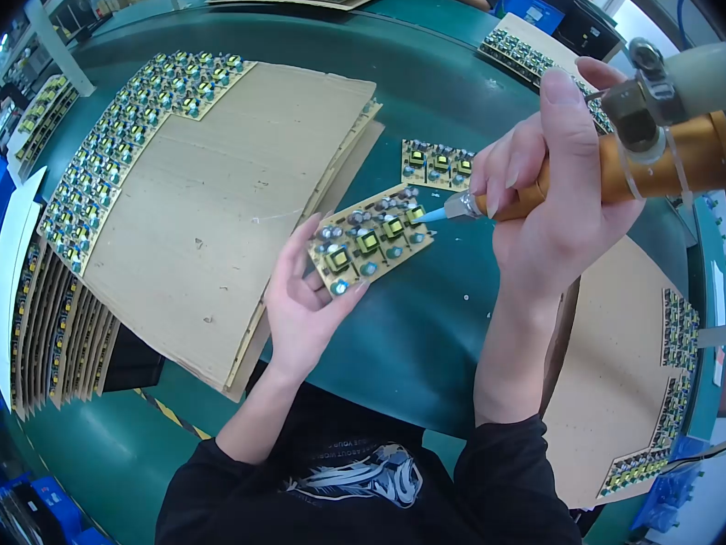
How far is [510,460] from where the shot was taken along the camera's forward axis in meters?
0.20

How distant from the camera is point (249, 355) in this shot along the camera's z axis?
0.30m

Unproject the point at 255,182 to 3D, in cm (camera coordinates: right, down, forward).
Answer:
(-12.0, -10.2, 29.3)

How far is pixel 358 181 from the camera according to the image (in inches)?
13.99

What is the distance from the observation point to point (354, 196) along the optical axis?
34.9cm

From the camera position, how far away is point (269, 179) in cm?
29.5

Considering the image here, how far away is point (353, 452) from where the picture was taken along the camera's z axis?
37.2 centimetres

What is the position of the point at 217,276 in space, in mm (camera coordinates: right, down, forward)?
(-152, 3, 270)

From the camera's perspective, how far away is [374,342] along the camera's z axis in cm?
31.2

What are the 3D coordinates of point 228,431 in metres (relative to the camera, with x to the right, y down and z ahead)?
(-0.158, 0.185, 0.268)

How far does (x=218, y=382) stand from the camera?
0.812 feet

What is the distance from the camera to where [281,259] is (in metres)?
0.23
